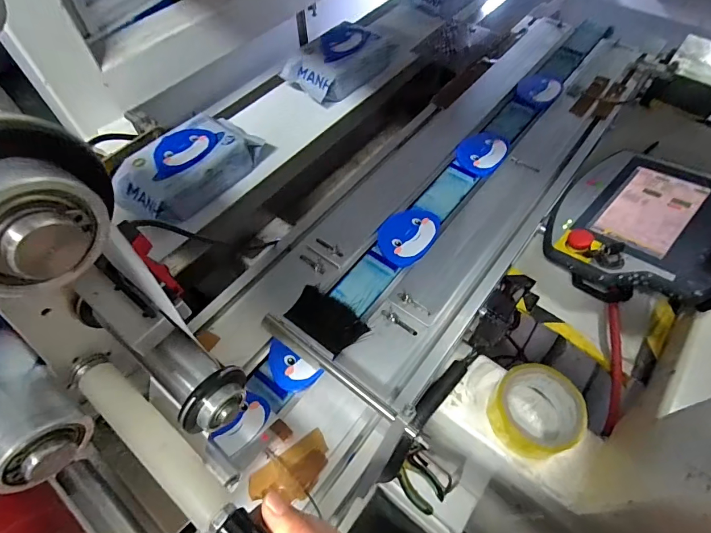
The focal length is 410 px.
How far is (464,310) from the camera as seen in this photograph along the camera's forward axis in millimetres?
486

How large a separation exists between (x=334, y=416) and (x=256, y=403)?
0.080 meters

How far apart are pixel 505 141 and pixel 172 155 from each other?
1.612 ft

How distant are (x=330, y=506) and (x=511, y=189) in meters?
0.455

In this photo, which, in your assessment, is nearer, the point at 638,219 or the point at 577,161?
the point at 638,219

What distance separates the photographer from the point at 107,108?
0.790 m

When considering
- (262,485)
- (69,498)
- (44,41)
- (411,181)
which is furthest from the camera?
(44,41)

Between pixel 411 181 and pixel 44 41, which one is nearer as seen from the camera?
pixel 411 181

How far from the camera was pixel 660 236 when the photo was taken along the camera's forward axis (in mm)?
494

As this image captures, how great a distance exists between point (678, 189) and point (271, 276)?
54.5 cm

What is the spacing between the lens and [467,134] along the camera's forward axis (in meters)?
0.639

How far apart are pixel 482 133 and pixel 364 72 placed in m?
0.291

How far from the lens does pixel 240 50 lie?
115.9 cm

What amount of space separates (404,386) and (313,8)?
3.761 ft

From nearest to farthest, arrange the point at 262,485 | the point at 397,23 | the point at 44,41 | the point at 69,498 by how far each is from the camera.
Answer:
the point at 69,498 → the point at 262,485 → the point at 44,41 → the point at 397,23

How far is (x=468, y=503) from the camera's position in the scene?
26.58 inches

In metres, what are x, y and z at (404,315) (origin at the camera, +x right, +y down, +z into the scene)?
(0.057, 0.057, 0.471)

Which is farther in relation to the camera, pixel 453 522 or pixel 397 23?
pixel 397 23

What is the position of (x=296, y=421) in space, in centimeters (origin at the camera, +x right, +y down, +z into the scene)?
(-6.0, 15.6, 41.0)

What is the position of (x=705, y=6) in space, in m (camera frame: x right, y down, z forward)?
(0.922, -0.686, 1.073)

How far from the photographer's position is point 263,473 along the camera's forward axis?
382mm

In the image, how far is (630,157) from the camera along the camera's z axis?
1.941 feet

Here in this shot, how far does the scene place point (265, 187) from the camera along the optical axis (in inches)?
25.89
